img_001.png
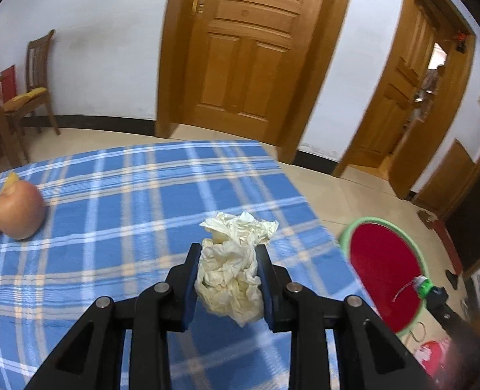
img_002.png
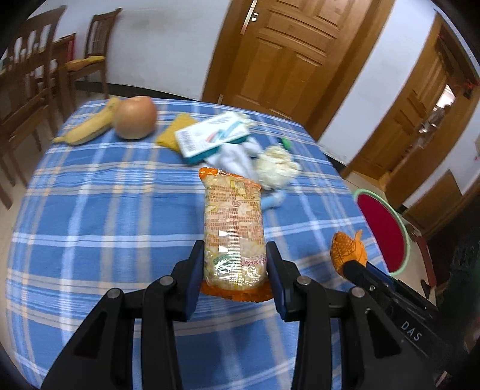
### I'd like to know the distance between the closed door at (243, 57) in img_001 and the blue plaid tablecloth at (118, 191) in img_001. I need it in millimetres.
1280 millimetres

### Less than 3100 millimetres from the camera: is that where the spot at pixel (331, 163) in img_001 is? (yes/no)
Yes

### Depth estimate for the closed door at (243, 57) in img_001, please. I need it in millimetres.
1109 millimetres

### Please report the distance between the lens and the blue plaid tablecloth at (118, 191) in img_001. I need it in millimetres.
228 millimetres

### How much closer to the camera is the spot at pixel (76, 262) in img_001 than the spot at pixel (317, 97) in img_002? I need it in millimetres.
1085 millimetres

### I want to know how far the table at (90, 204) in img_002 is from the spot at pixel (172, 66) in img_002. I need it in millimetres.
1420 millimetres

